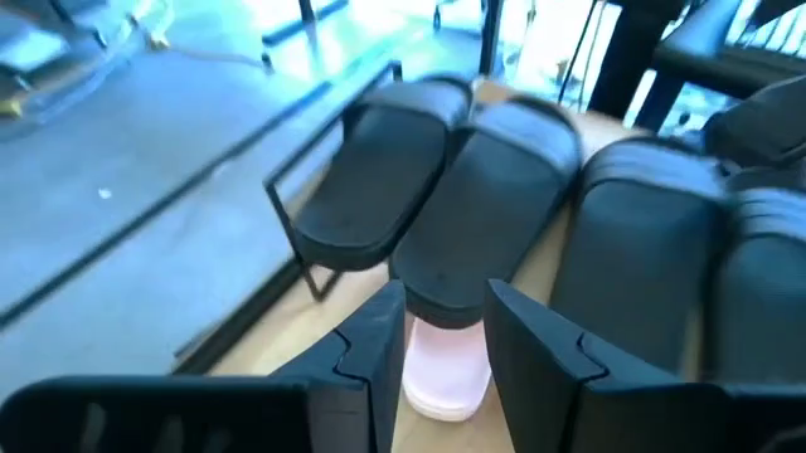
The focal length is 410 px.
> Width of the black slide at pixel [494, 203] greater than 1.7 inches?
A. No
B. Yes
B
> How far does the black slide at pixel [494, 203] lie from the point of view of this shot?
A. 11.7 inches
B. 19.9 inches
A
